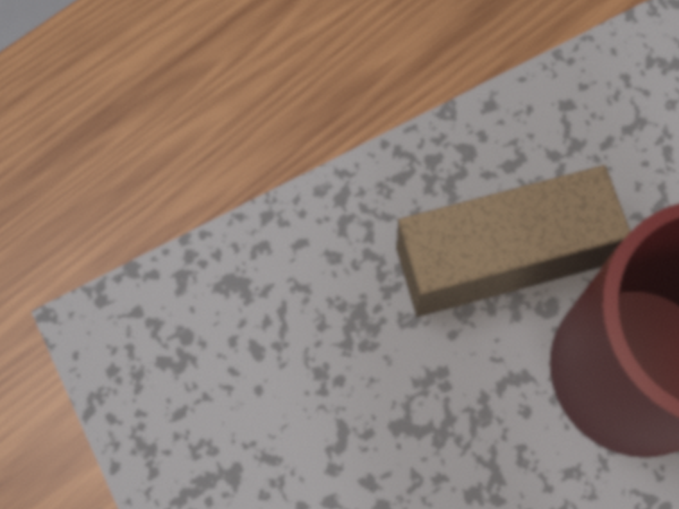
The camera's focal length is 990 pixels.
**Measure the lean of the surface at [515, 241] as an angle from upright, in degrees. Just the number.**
90

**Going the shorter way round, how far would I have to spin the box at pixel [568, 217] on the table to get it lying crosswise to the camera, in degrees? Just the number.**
15

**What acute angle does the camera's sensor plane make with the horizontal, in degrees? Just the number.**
16

